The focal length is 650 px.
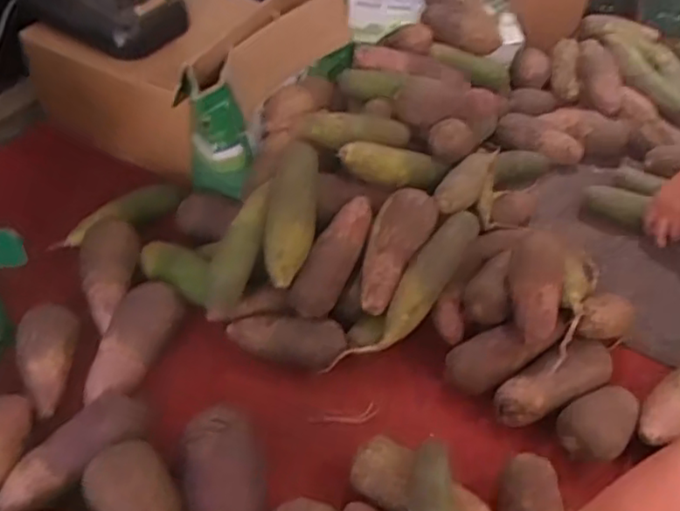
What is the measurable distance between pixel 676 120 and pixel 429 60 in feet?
1.739

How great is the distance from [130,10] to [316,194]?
490mm

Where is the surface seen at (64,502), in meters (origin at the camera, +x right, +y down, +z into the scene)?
(-0.293, 0.262, 0.688)

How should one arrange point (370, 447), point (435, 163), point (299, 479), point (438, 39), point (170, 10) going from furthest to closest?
point (438, 39) > point (170, 10) > point (435, 163) > point (299, 479) > point (370, 447)

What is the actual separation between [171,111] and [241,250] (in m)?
0.359

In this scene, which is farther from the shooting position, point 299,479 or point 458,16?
point 458,16

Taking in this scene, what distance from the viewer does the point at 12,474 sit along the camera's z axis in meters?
0.670

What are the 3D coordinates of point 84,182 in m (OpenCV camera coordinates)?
(-0.470, -0.134, 1.191)

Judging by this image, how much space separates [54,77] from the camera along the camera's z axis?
104.8 cm

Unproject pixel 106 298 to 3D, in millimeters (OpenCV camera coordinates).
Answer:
(-311, 58, 862)

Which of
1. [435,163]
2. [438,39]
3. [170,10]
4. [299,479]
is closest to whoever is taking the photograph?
[299,479]

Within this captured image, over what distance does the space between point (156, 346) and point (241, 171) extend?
0.297 metres

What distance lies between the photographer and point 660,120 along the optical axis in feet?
4.172

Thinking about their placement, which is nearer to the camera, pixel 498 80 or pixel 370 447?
pixel 370 447

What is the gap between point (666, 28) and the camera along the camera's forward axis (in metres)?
1.524

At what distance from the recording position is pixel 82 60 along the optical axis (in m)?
1.011

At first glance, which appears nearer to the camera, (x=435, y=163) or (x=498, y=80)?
(x=435, y=163)

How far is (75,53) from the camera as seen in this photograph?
3.305ft

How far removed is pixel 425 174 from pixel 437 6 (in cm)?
44.3

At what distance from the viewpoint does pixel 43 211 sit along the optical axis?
1047mm

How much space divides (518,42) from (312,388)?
86.3cm

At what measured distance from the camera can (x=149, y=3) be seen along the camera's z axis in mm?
1070

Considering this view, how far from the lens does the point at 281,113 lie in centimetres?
101.8
